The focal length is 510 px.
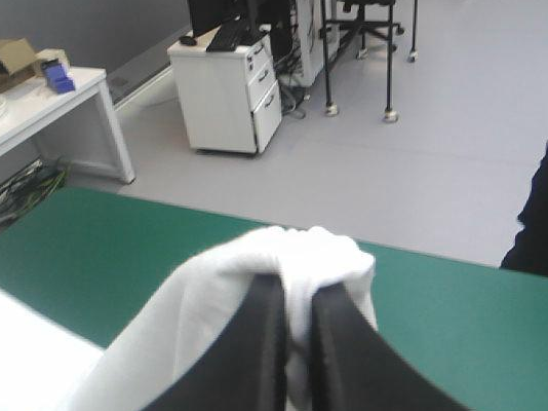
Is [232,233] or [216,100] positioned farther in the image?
[216,100]

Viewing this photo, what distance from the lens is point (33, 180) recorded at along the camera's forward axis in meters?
2.59

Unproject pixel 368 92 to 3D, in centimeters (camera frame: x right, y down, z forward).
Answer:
(59.4, -70.3, 311.8)

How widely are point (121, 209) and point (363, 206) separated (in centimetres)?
139.4

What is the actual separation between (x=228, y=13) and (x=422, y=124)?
47.45 inches

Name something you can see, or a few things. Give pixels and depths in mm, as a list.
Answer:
- white drawer cabinet (232, 95): 2408 mm

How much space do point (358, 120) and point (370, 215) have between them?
858 millimetres

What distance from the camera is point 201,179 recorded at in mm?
2530

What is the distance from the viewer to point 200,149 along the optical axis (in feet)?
8.97

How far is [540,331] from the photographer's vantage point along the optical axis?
72.1cm

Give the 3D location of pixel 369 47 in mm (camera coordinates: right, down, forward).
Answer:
(712, -1169, 3682)

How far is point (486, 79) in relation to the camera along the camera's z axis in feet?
10.17

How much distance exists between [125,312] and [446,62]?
311.6 centimetres

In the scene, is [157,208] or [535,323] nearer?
[535,323]

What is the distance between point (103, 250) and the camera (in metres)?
0.94

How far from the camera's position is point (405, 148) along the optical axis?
8.445 feet

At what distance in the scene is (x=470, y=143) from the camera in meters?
2.56

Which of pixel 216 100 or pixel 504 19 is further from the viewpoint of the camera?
pixel 504 19
